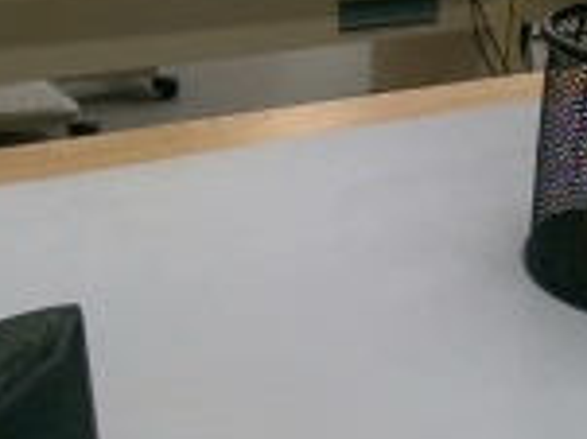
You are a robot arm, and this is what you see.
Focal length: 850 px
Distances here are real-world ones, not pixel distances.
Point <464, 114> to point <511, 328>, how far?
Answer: 21.6 cm.
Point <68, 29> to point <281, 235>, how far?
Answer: 115.0 cm.
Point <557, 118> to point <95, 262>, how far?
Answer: 19.0 cm.
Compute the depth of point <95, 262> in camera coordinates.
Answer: 35.2 cm.
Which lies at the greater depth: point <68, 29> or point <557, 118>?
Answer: Point <68, 29>.
